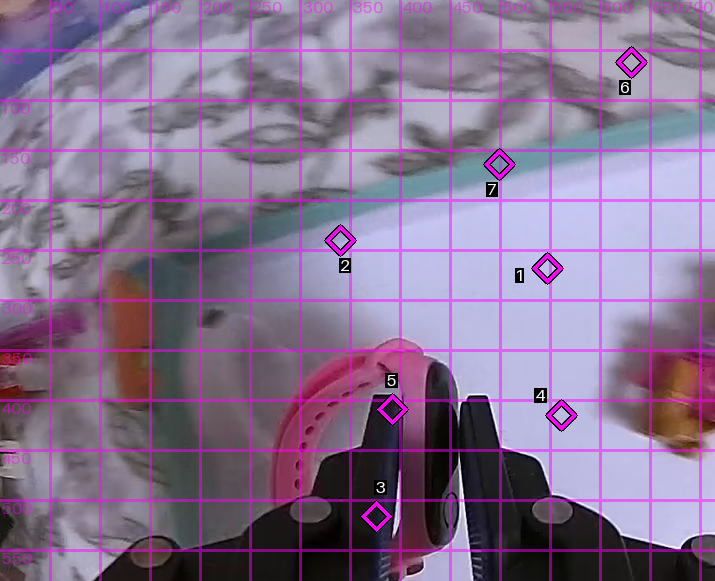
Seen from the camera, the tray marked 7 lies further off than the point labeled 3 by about 10.6 centimetres.
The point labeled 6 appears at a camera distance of 20.6 centimetres.
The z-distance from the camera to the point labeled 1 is 19.0 centimetres.
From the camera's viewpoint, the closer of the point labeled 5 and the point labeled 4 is the point labeled 5.
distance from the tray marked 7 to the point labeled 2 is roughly 7.3 centimetres
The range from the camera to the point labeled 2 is 21.9 centimetres.
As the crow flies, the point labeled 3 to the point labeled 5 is 3.5 centimetres.
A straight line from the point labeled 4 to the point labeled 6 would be 16.8 centimetres long.
